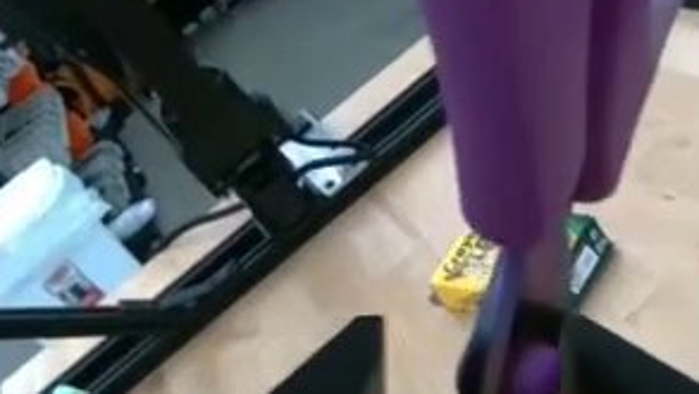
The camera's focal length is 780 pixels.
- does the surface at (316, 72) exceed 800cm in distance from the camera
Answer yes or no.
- no
